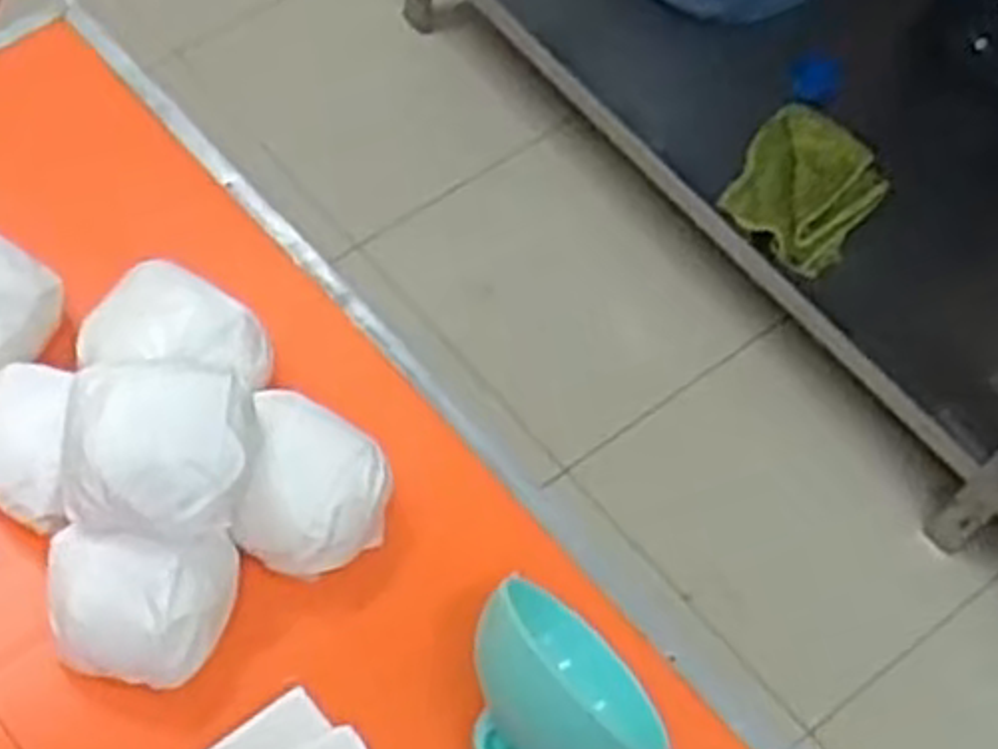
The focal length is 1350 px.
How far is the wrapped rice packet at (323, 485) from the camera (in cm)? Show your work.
Endpoints: (298, 392), (298, 579)
Actual span ≈ 8.6 cm
Span in the image = 579 - 392 = 187 px
Depth = focal length · actual span / span in the image = 1350 · 8.6 / 187 = 62.1 cm
